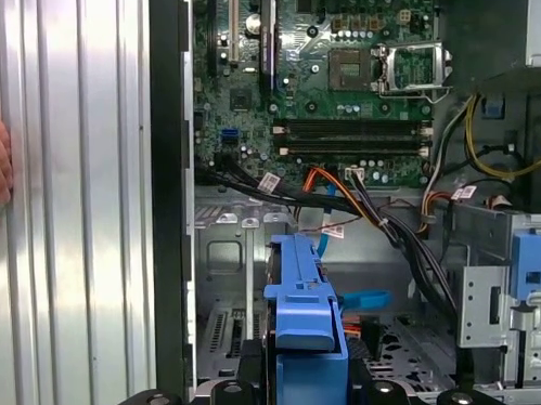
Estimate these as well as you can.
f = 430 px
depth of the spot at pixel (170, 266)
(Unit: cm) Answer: approximately 28.5cm
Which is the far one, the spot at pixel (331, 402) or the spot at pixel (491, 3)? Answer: the spot at pixel (491, 3)
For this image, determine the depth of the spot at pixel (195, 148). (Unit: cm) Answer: approximately 42.9cm
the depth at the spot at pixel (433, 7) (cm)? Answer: approximately 42.6cm
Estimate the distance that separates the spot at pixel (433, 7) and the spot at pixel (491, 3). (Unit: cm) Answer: approximately 9.4cm
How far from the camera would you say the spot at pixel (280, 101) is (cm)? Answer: approximately 43.1cm
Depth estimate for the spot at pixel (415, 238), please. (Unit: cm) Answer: approximately 38.7cm
